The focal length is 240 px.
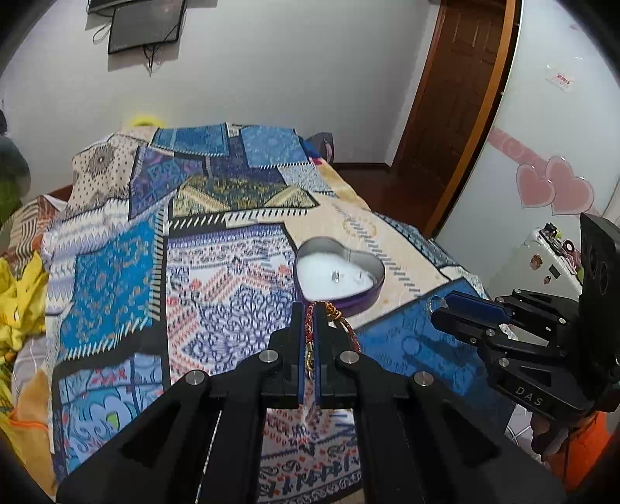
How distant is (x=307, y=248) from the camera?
0.913ft

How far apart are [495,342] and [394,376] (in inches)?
3.55

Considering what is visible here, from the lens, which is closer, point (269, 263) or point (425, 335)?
point (425, 335)

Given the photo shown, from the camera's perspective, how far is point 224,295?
0.802ft

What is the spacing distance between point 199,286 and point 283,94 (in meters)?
1.460

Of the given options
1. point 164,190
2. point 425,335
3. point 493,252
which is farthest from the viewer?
point 493,252

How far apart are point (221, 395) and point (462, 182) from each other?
1.309 meters

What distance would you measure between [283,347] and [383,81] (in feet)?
6.816

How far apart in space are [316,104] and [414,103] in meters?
0.943

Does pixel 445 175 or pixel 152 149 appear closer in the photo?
pixel 152 149

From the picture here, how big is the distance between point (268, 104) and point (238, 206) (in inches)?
50.30

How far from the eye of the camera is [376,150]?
2.032 m

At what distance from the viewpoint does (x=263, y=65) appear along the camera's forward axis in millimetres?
1078

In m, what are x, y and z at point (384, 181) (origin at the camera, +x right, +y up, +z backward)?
(0.683, 0.633, -2.059)

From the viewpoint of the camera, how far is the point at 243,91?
1.145 m

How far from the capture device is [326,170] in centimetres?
72.0

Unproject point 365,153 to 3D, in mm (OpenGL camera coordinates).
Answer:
(498, 873, -2002)

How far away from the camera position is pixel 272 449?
12.0cm

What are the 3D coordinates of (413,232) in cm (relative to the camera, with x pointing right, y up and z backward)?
(18.4, 3.1, -39.8)

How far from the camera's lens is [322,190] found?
2.117 ft

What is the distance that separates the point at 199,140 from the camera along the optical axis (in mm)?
662

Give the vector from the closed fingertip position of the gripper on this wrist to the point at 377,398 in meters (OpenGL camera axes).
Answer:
(0.020, -0.008, 0.073)

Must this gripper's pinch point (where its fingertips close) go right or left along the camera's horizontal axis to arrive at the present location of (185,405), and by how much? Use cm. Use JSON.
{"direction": "left", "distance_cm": 3.6}

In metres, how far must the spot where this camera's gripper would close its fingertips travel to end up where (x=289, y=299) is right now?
0.125

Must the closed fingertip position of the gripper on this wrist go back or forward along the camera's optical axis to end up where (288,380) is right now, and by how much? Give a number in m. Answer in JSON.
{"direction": "back", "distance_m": 0.059}

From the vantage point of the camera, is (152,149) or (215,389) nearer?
(215,389)

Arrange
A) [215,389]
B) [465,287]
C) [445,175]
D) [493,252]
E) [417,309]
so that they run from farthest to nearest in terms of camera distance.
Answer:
[445,175], [493,252], [465,287], [417,309], [215,389]
